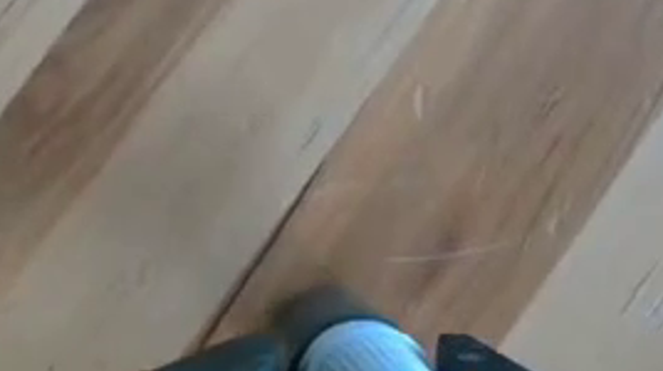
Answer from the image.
The estimated depth of the spot at (570, 354) from the camera is 14.3 centimeters.
The estimated distance from the spot at (468, 85) to the spot at (570, 354) is 5.1 centimeters.
In camera coordinates, the spot at (468, 85) has a depth of 13.8 centimeters.
